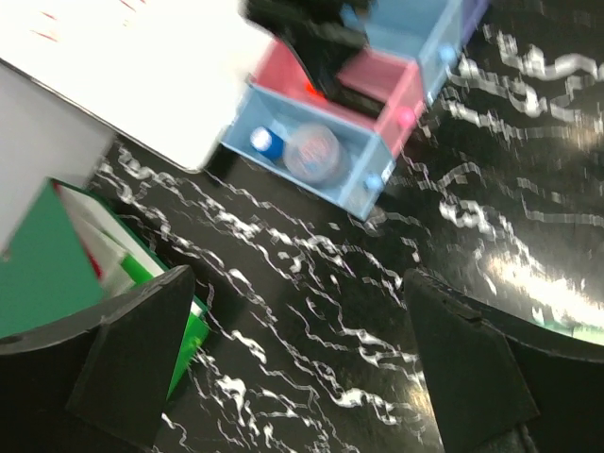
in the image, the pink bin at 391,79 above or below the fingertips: above
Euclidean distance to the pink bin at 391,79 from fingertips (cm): 30.8
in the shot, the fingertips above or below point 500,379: above
